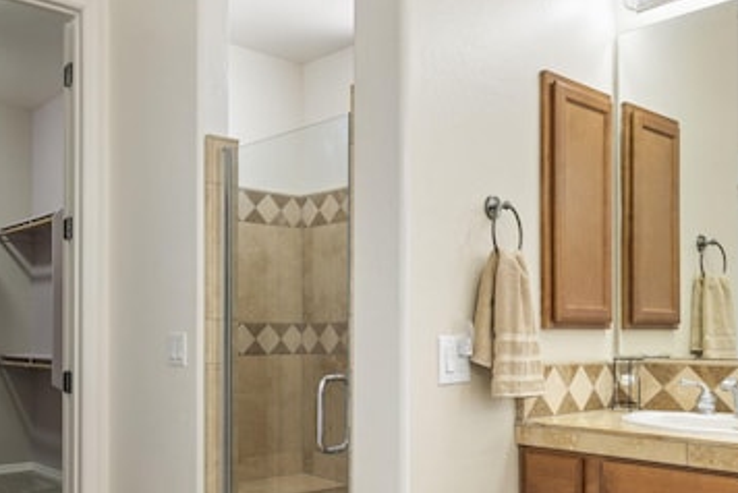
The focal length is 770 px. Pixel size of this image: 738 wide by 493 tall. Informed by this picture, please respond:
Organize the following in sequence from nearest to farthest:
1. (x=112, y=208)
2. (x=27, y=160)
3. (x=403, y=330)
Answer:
(x=403, y=330) < (x=112, y=208) < (x=27, y=160)

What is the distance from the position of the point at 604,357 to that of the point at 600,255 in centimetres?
34

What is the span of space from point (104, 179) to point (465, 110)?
1.60 m

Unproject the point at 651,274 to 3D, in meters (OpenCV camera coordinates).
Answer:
(0.94, 0.10, 2.67)

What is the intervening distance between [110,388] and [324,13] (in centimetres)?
218

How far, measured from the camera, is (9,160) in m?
5.99

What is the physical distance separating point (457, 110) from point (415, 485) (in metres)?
0.98

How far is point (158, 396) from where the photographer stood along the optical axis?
2721 millimetres

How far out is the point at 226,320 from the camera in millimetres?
2626

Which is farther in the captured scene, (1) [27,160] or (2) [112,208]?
(1) [27,160]

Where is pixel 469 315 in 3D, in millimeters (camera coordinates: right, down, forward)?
(268, 190, 2101)

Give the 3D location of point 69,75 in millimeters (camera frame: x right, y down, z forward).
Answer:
(-1201, -681, 3082)

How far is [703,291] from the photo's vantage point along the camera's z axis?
2577 mm

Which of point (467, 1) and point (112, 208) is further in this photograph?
point (112, 208)

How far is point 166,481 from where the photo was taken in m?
2.65

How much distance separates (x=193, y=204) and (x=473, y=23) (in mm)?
1077

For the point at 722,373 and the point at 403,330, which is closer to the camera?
the point at 403,330

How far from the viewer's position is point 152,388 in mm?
2756

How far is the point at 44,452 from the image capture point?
5.75 meters

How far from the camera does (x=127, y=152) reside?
9.78 feet

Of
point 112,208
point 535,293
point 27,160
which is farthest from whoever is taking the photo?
point 27,160

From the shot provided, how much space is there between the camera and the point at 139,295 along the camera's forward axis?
2853mm

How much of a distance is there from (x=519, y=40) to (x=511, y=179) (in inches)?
16.2
